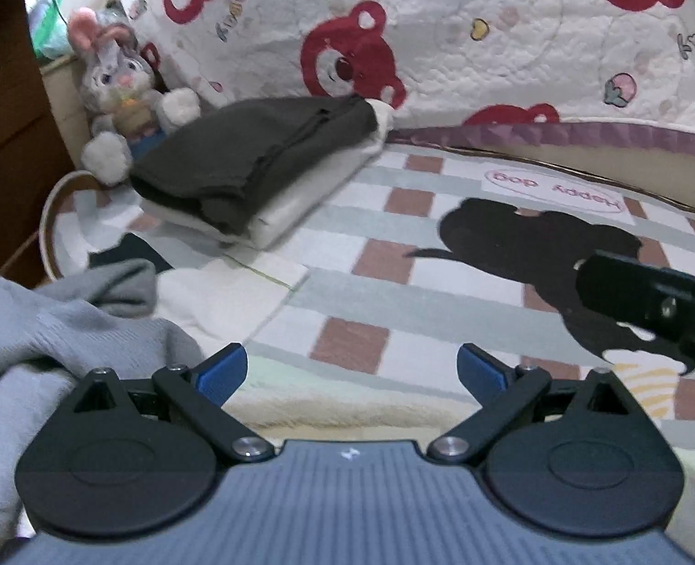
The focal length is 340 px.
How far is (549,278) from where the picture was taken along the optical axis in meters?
0.380

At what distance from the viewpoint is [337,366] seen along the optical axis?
1.090 feet

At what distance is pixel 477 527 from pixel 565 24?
0.688m

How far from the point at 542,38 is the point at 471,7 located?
13.8cm

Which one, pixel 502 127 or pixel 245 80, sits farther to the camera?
pixel 245 80

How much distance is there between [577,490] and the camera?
0.140 feet

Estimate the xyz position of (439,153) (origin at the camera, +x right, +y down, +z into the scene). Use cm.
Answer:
(18.2, -25.1, 62.4)

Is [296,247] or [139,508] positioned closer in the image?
[139,508]

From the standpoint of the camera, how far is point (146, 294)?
37.5 cm

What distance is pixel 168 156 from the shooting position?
434 millimetres

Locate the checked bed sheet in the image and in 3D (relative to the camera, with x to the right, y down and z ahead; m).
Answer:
[391,278], at (0.052, -0.005, 0.407)

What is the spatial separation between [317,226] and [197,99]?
1.782 ft

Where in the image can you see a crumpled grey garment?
(65, 333)

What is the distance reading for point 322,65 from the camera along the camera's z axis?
617mm

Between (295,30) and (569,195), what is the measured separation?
63.5 cm

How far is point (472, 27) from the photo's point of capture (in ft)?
1.501

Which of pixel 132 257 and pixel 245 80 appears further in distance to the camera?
pixel 245 80

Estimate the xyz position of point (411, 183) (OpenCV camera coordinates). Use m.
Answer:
(0.108, -0.166, 0.554)

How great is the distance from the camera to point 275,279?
1.369ft
